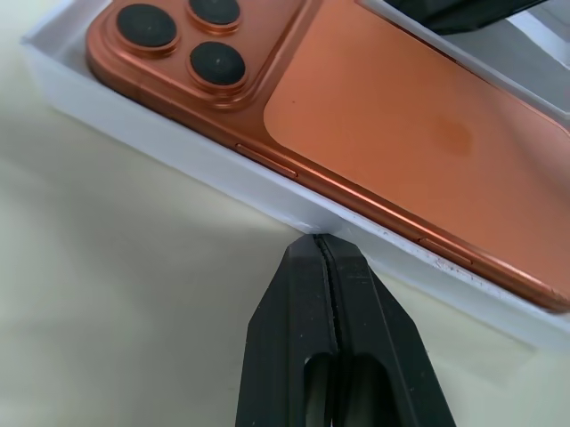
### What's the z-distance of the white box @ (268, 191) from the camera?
8.8 cm

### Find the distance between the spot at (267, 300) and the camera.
6.7 cm

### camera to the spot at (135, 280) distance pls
8.4 cm

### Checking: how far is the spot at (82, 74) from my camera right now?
8.0 cm

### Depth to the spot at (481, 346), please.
10.7 cm

